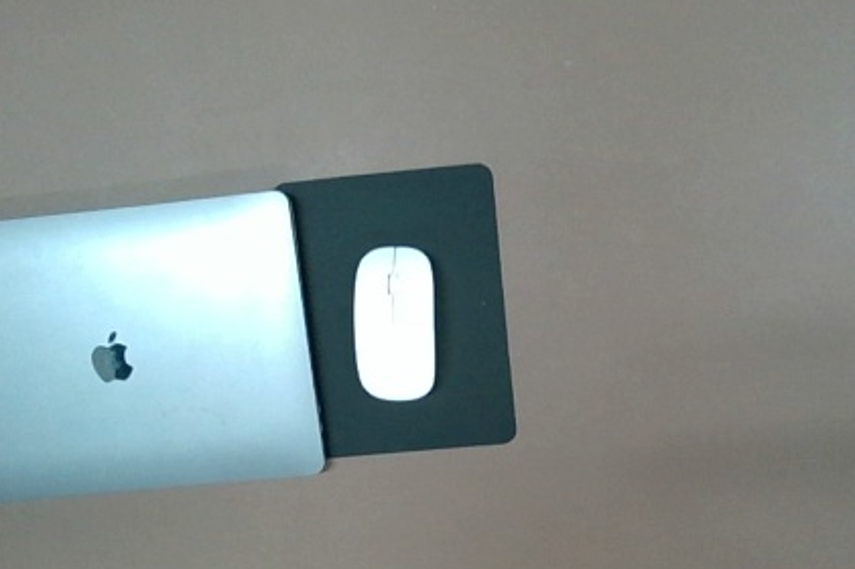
which one's actually smaller, the white mouse or the laptop?
Answer:
white mouse
Is the white mouse to the left or right of the laptop in the image?
Answer:
right
